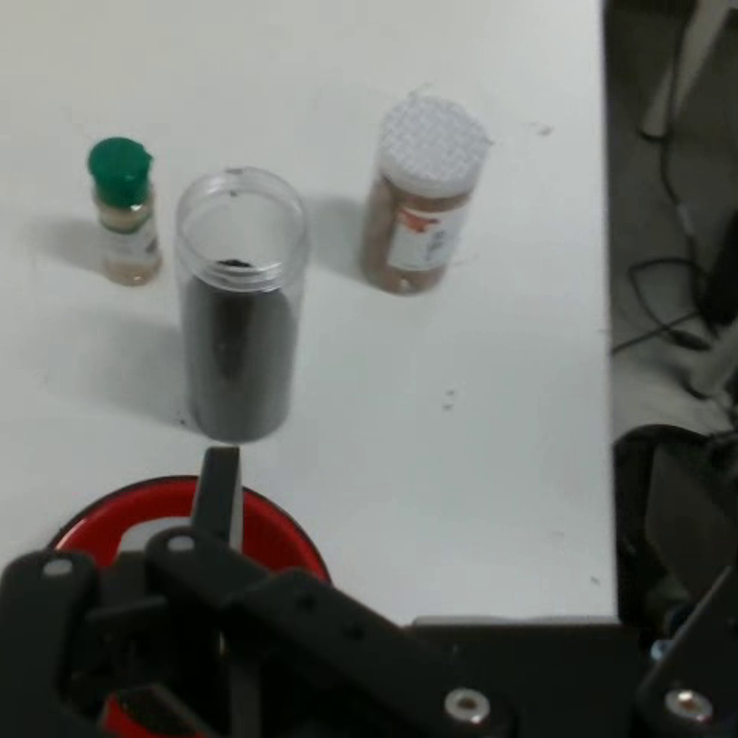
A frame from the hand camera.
- Going straight to the small green-capped spice bottle at (117, 160) from the tall jar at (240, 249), does the wrist move toward the image's left or right side?
- Left.
- Which side of the small green-capped spice bottle at (117, 160), left or right from the camera's view, can a gripper come in from sideways with no risk of bumping the tall jar?
- Left.
